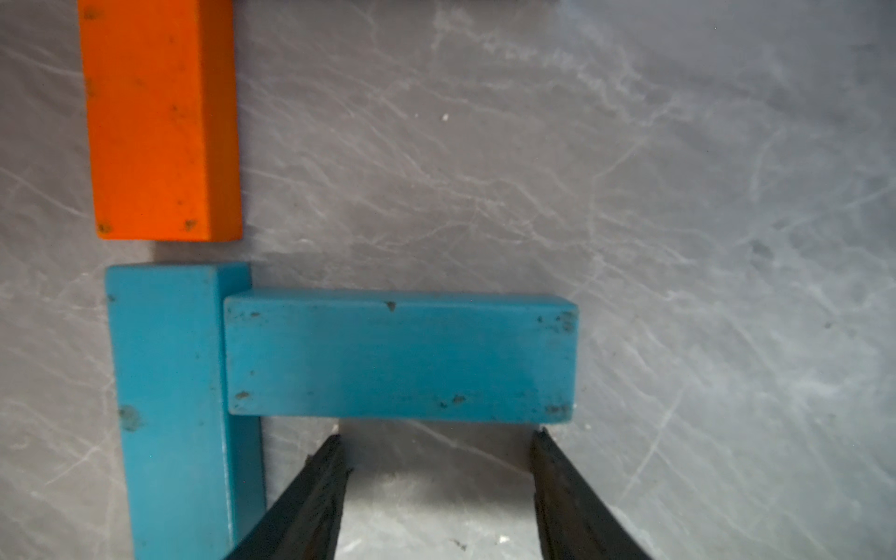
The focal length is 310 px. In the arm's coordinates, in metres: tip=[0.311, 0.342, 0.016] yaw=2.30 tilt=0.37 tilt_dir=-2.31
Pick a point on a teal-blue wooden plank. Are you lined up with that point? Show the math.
Teal-blue wooden plank: at (346, 354)
Going straight down, the gripper lands at: (440, 448)
Offset right in the image: about -0.023 m
Offset up in the image: about 0.033 m
Image right, in the arm's axes = (cos(yaw), sin(yaw)) = (cos(2.30), sin(2.30)) = (-0.666, 0.746)
Image up, in the arm's axes = (-sin(yaw), cos(yaw)) = (-0.746, -0.666)
Move = offset right * image right + offset up * image up = -0.023 * (-0.666, 0.746) + 0.033 * (-0.746, -0.666) = (-0.009, -0.039) m
Target = tip + move = (0.311, 0.342) + (-0.009, -0.039) = (0.302, 0.303) m
Distance to move = sqrt((-0.009)^2 + (-0.039)^2) = 0.040 m
Lined up (within 0.02 m)? 0.040 >= 0.02, so no
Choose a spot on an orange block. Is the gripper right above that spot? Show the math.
Orange block: at (157, 47)
Going straight down, the gripper lands at: (440, 448)
Offset right in the image: about -0.067 m
Offset up in the image: about 0.102 m
Image right, in the arm's axes = (cos(yaw), sin(yaw)) = (cos(2.30), sin(2.30)) = (-0.666, 0.746)
Image up, in the arm's axes = (-sin(yaw), cos(yaw)) = (-0.746, -0.666)
Move = offset right * image right + offset up * image up = -0.067 * (-0.666, 0.746) + 0.102 * (-0.746, -0.666) = (-0.031, -0.118) m
Target = tip + move = (0.311, 0.342) + (-0.031, -0.118) = (0.280, 0.224) m
Distance to move = sqrt((-0.031)^2 + (-0.118)^2) = 0.122 m
Lined up (within 0.02 m)? 0.122 >= 0.02, so no
